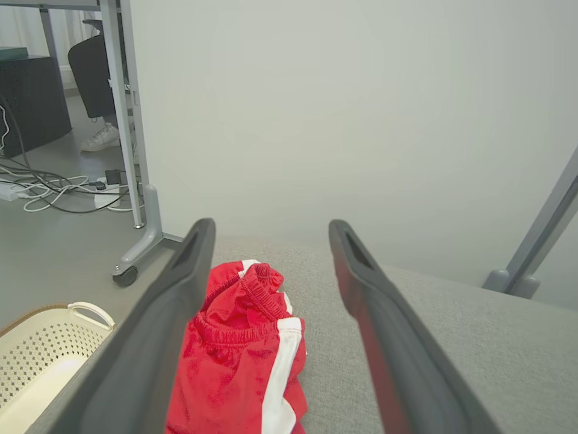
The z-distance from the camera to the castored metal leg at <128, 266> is 85.1 centimetres.
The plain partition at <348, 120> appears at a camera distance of 64.2 centimetres.
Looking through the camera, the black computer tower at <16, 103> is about 150.0 centimetres away.
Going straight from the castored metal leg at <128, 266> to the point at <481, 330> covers 85.4 centimetres.
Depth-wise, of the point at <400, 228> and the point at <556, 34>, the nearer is the point at <556, 34>.
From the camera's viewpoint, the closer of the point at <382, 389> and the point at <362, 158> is the point at <382, 389>.
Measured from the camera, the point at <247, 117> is 70.3 centimetres away.
